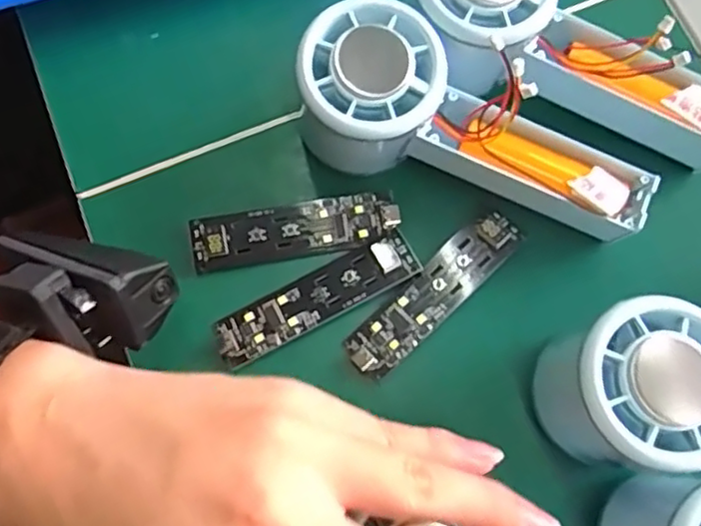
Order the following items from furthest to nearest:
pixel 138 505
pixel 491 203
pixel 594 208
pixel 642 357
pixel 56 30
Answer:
pixel 56 30 > pixel 491 203 > pixel 594 208 > pixel 642 357 > pixel 138 505

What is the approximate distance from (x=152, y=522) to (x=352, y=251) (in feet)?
0.503

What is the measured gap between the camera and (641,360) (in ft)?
0.734

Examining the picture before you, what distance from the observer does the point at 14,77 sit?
39.2 cm

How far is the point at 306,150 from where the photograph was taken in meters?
0.309

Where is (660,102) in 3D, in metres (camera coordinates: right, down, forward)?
(0.129, -0.067, 0.276)

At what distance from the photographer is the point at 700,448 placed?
0.217 metres

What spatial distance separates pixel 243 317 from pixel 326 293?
1.48 inches

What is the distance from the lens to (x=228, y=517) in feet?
0.538

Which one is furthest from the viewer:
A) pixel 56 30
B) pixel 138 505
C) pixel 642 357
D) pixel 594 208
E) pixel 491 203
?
pixel 56 30

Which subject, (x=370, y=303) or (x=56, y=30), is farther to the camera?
(x=56, y=30)

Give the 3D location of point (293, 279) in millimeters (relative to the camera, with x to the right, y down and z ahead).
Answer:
(-25, 7, 292)

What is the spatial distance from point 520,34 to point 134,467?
207 mm

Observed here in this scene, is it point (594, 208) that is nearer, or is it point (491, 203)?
point (594, 208)

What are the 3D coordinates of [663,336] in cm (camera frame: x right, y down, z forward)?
(10.6, 2.5, 22.5)

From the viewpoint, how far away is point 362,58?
0.256 metres

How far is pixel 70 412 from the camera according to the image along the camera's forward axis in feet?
0.643

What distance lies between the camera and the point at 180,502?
0.557 feet

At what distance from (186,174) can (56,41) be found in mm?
97

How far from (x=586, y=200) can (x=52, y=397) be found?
208 millimetres

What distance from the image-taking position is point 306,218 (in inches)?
11.60

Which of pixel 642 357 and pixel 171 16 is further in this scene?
pixel 171 16

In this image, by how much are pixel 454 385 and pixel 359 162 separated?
0.351 feet
